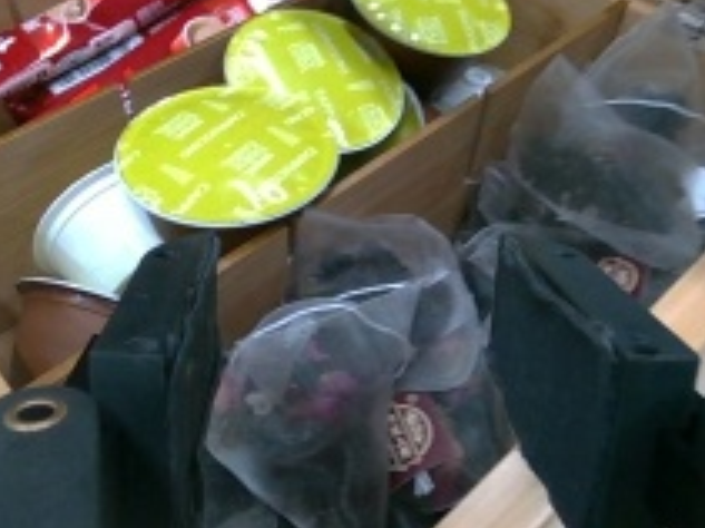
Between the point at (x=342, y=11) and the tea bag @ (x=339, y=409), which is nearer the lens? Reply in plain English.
The tea bag @ (x=339, y=409).
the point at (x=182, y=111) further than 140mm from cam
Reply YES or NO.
YES
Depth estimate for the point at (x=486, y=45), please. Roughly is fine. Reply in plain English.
That's 221mm.
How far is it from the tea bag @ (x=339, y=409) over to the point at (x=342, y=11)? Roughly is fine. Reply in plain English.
Straight line: 141mm.
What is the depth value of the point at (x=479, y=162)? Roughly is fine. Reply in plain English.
217mm or so.
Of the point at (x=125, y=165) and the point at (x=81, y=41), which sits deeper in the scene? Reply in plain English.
The point at (x=81, y=41), it's more distant.
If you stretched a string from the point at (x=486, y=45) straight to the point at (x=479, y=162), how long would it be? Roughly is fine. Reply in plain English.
Close to 36mm.
